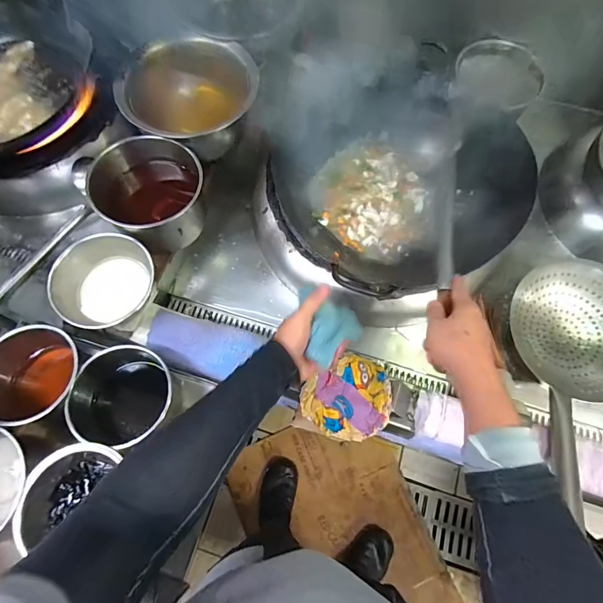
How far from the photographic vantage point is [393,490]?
129.0cm

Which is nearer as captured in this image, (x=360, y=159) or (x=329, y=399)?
(x=329, y=399)

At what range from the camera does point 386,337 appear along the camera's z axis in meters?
0.765

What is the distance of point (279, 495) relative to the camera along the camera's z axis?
1.226 metres

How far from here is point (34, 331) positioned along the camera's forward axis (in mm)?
651

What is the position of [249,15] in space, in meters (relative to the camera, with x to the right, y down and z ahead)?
(-0.121, -0.659, 0.864)

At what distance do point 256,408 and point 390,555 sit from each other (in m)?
1.098

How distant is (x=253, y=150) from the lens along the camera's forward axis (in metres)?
0.839

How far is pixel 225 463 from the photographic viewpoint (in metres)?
0.403

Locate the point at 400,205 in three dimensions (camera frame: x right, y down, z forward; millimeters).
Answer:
(185, -181, 705)

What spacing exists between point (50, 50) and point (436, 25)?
2.926 feet

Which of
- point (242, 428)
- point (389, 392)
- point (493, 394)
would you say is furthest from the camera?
point (389, 392)

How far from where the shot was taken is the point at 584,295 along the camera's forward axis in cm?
72.7

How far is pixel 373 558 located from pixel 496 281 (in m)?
0.966

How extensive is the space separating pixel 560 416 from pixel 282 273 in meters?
0.537

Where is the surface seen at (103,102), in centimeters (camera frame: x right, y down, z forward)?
(-43.2, -43.4, 81.9)

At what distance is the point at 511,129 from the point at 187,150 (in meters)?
0.576

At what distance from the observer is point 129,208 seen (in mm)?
761

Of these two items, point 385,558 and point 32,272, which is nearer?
point 32,272

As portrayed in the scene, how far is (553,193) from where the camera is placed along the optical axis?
0.867 m

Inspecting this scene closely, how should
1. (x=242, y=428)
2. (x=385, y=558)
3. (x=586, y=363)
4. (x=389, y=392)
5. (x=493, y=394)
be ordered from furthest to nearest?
(x=385, y=558) → (x=586, y=363) → (x=389, y=392) → (x=242, y=428) → (x=493, y=394)

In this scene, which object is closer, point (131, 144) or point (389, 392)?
point (389, 392)

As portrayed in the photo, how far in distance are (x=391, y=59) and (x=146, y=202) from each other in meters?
0.551
